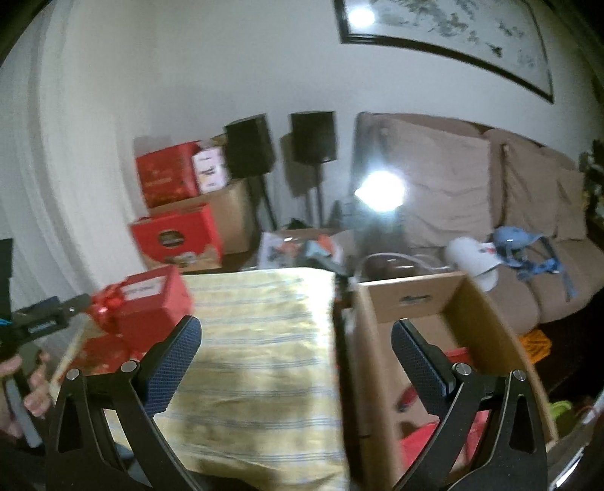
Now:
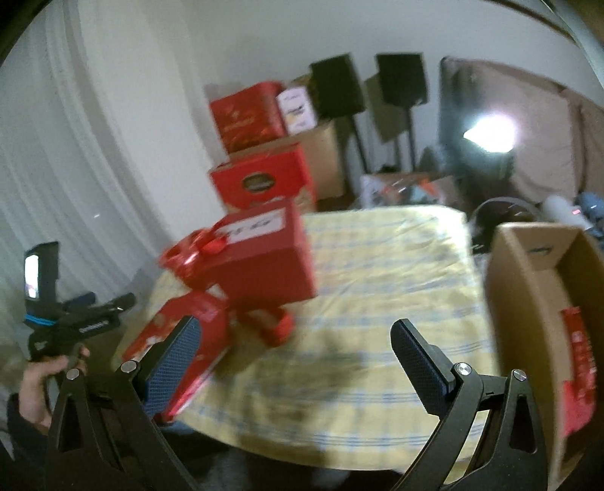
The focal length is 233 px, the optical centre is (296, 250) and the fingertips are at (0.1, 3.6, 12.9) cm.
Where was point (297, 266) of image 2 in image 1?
[168, 321]
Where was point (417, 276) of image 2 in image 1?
[268, 331]
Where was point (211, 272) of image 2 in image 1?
[117, 321]
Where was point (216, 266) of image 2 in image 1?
[118, 317]
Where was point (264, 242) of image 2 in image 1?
[146, 302]
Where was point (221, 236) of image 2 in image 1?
[121, 294]
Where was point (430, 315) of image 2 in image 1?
[272, 364]
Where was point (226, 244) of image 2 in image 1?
[124, 301]
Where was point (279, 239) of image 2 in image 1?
[155, 301]
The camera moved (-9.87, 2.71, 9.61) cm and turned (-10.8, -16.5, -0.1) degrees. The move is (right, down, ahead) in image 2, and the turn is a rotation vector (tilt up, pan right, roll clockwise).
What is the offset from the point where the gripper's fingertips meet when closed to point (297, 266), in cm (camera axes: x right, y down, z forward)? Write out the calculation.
Same point in image 1: (168, 321)
Lens distortion: too large to triangulate
Estimated depth ≈ 26.6 cm
Right of the camera = (x − centre x) × depth / focal length = (297 − 296) × 26.6 / 233 = 0.1 cm
Down from the camera = (y − centre y) × depth / focal length = (266 − 250) × 26.6 / 233 = 1.8 cm
From the fingertips = (right, down, depth) − fingertips = (0.1, 1.8, 26.6) − (0.1, 3.6, 12.9) = (0.0, -1.8, 13.7) cm
Between the fingers? no
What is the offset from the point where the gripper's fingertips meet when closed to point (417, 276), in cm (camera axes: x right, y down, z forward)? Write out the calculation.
Same point in image 1: (268, 331)
Lens distortion: too large to triangulate
Estimated depth ≈ 27.8 cm
Right of the camera ≈ 16.1 cm
Down from the camera ≈ 3.4 cm
From the fingertips = (right, down, depth) − fingertips = (16.1, 3.4, 27.8) − (0.1, 3.6, 12.9) = (16.0, -0.2, 14.9) cm
Between the fingers? no
